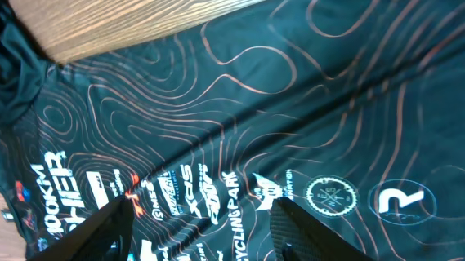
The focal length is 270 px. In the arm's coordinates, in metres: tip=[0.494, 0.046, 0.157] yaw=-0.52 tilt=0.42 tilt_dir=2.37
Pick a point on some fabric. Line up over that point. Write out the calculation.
Fabric: at (293, 101)
Spot straight below the gripper: (274, 99)
Error right in the picture ≈ 0.016 m
Error up in the picture ≈ 0.000 m
Picture right, in the arm's axes = (cos(yaw), sin(yaw)) = (cos(-0.52), sin(-0.52)) = (0.868, -0.497)
Picture up, in the arm's axes = (-sin(yaw), cos(yaw)) = (0.497, 0.868)
Move = error right * picture right + error up * picture up = 0.016 * (0.868, -0.497) + 0.000 * (0.497, 0.868) = (0.014, -0.008) m
Goal = tip + move = (0.494, 0.046) + (0.014, -0.008) = (0.508, 0.038) m
Length of the move = sqrt(0.014^2 + (-0.008)^2) = 0.016 m
Already lined up (within 0.02 m)? 0.016 < 0.02, so yes
